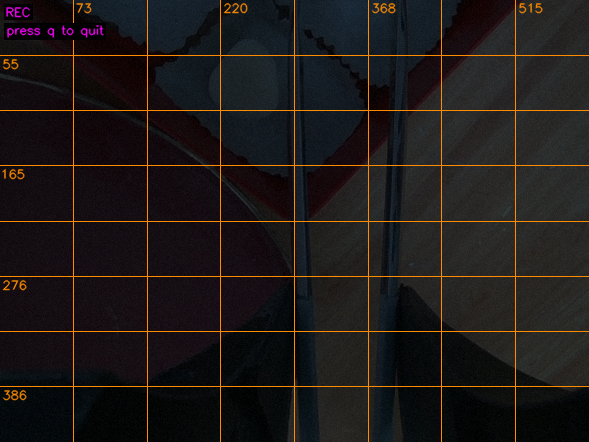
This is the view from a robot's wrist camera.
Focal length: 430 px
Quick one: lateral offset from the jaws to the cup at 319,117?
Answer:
1.5 centimetres to the left.
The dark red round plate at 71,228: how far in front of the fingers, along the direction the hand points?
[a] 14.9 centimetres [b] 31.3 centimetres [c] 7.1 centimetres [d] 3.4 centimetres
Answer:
[c]
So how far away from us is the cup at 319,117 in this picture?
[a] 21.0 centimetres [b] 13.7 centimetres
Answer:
[a]
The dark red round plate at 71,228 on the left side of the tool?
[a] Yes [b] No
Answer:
[a]
